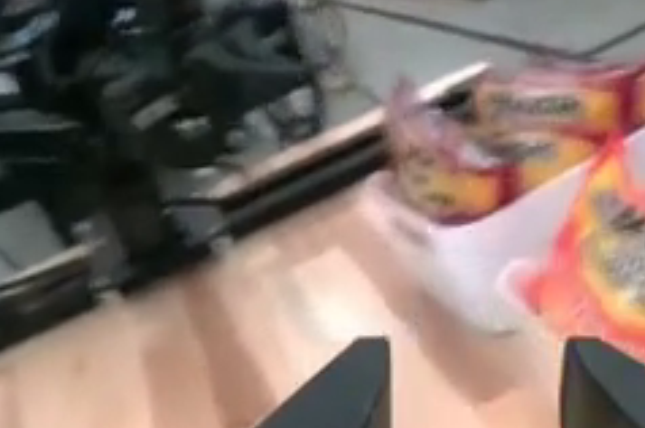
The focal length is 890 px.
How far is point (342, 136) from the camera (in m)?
0.867
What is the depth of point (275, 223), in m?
0.774
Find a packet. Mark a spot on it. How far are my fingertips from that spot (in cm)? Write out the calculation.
Where the fingertips would meet: pixel (477, 379), depth ≈ 10.9 cm
Packet: pixel (453, 180), depth ≈ 51.9 cm
Ahead = object depth - fingertip depth = 51.9 - 10.9 = 41.0 cm
Right of the fingertips ≈ 2.6 cm
Down from the fingertips ≈ -4.7 cm
Distance = √(ahead² + right² + down²) = √(41.0² + 2.6² + (-4.7)²) = 41.4 cm
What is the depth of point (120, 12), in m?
0.664
